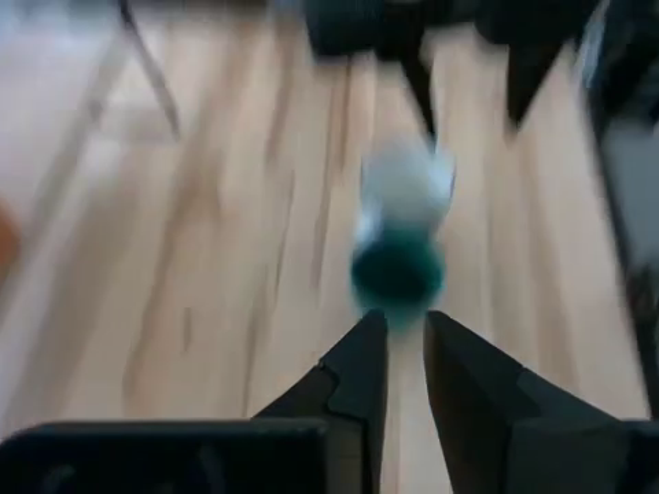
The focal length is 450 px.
Camera distance of the spot at (x=225, y=220)? Roughly is fine.
~20 inches

i need the depth for the spot at (x=452, y=383)
Roughly is fine.
~3 inches

How far is the spot at (x=359, y=96) from me, looking through this camera? Roughly is fine.
~24 inches

How much further away from here is the spot at (x=192, y=174) than the spot at (x=466, y=452)? Roughly is fine.
~19 inches

how far away is the spot at (x=225, y=220) from the spot at (x=452, y=383)
Roughly is fine.
~18 inches

please estimate depth for the spot at (x=551, y=188)
Roughly is fine.
~20 inches

